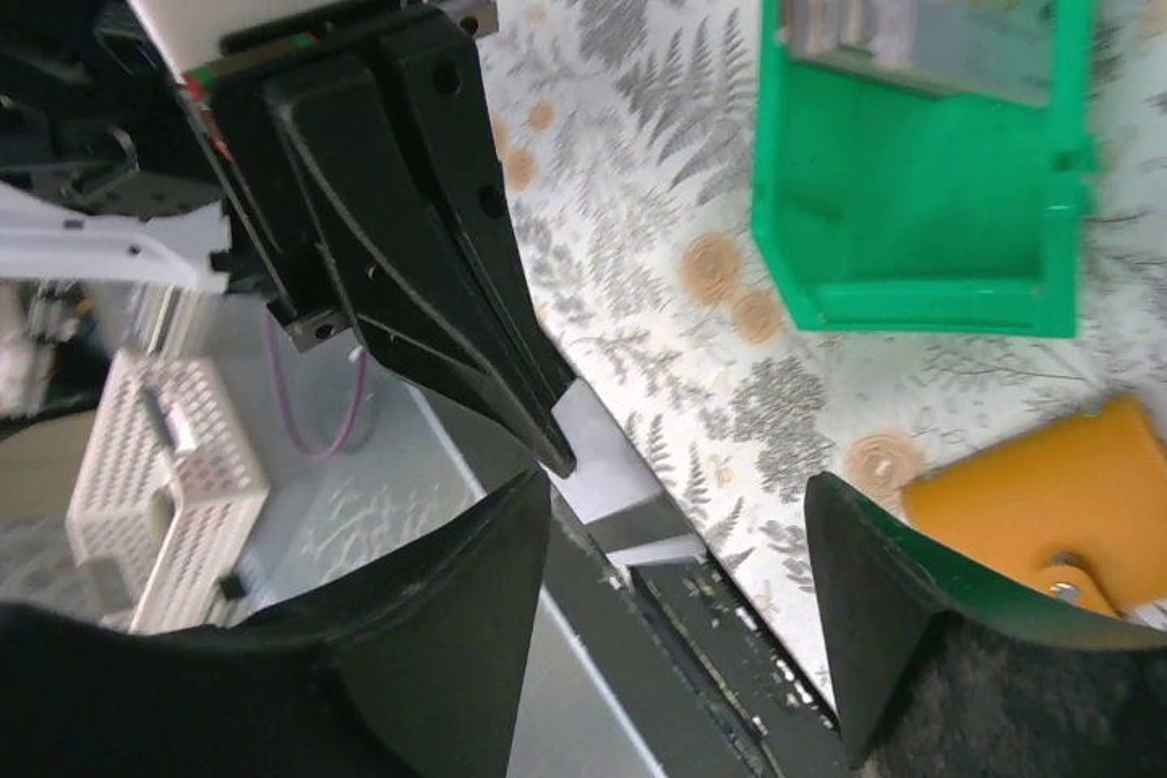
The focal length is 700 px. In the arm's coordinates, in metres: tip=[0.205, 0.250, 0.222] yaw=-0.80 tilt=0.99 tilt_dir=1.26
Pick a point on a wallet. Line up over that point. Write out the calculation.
Wallet: at (1067, 509)
Where the gripper would land: (954, 420)
Error right in the picture ≈ 0.049 m
Error up in the picture ≈ -0.034 m
Picture right, in the arm's axes = (cos(yaw), sin(yaw)) = (cos(-0.80), sin(-0.80)) = (0.697, -0.717)
Picture up, in the arm's axes = (-sin(yaw), cos(yaw)) = (0.717, 0.697)
Move = error right × picture right + error up × picture up = 0.049 × (0.697, -0.717) + (-0.034) × (0.717, 0.697) = (0.010, -0.059) m
Goal = tip + move = (0.205, 0.250) + (0.010, -0.059) = (0.215, 0.191) m
Length of the move = √(0.010² + (-0.059)²) = 0.060 m
Lined up already (within 0.02 m)? 0.060 ≥ 0.02, so no
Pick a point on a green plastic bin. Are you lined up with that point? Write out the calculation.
Green plastic bin: at (919, 193)
Where the gripper would land: (954, 420)
Error right in the picture ≈ -0.016 m
Error up in the picture ≈ 0.107 m
Picture right, in the arm's axes = (cos(yaw), sin(yaw)) = (cos(-0.80), sin(-0.80)) = (0.697, -0.717)
Picture up, in the arm's axes = (-sin(yaw), cos(yaw)) = (0.717, 0.697)
Move = error right × picture right + error up × picture up = -0.016 × (0.697, -0.717) + 0.107 × (0.717, 0.697) = (0.066, 0.086) m
Goal = tip + move = (0.205, 0.250) + (0.066, 0.086) = (0.271, 0.336) m
Length of the move = √(0.066² + 0.086²) = 0.108 m
Lined up (within 0.02 m)? 0.108 ≥ 0.02, so no
